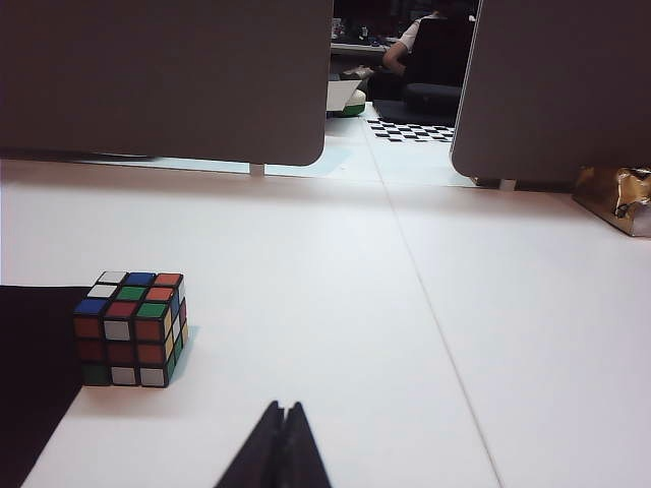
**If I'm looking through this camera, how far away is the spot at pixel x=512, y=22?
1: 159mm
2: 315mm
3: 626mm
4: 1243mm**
3

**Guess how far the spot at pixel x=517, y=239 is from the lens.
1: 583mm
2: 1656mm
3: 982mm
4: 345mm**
1

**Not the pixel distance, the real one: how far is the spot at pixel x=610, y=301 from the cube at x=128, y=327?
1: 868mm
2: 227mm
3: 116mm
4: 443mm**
4

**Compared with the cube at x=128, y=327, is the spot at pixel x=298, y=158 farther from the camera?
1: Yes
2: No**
1

